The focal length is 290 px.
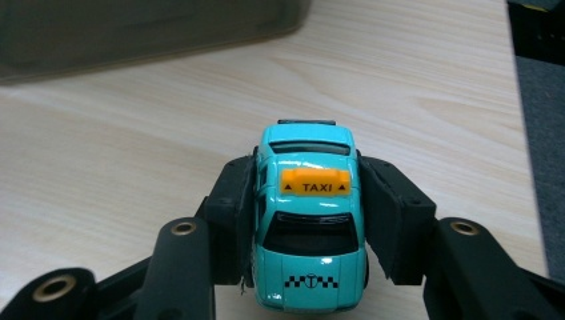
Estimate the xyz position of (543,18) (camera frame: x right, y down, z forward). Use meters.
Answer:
(1.062, -0.576, 1.175)

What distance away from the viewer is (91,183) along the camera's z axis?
0.133 metres

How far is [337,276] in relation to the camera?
72mm

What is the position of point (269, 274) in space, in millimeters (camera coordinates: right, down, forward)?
(-3, 29, 72)

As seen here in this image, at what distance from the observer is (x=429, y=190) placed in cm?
14.0

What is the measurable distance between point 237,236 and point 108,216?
88 millimetres

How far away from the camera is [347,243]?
7.3cm

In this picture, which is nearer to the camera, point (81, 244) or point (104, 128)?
point (81, 244)

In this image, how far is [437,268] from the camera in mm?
64

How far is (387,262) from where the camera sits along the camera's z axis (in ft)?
0.237

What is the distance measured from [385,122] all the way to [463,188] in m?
0.050

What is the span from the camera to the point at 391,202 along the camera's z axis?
0.070 meters

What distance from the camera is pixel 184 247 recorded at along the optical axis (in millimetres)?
59

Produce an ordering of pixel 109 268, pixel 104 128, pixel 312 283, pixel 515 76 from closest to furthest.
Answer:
pixel 312 283
pixel 109 268
pixel 104 128
pixel 515 76

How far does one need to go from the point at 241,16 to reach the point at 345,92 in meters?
0.075

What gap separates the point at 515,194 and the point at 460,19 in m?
0.131

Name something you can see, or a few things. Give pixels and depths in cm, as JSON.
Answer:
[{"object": "small turquoise toy taxi", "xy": [309, 220], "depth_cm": 7.3}]

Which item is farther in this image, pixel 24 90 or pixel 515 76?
pixel 515 76
